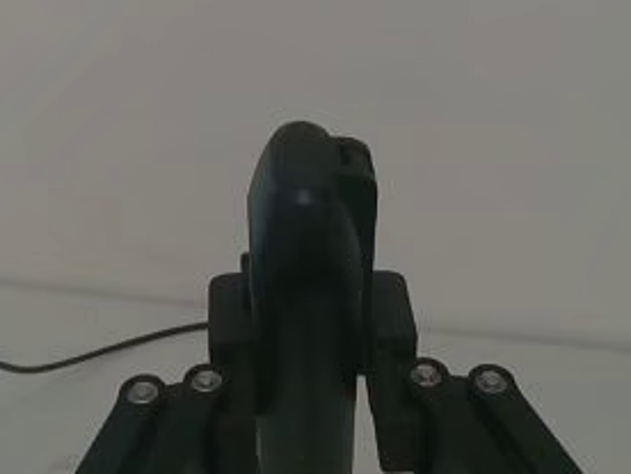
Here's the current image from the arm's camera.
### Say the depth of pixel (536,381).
about 57.0 cm

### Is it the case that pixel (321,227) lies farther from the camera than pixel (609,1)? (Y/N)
N

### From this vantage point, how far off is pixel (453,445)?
about 14.2 cm

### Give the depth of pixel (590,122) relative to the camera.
about 54.2 cm

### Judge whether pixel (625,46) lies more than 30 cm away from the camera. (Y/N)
Y

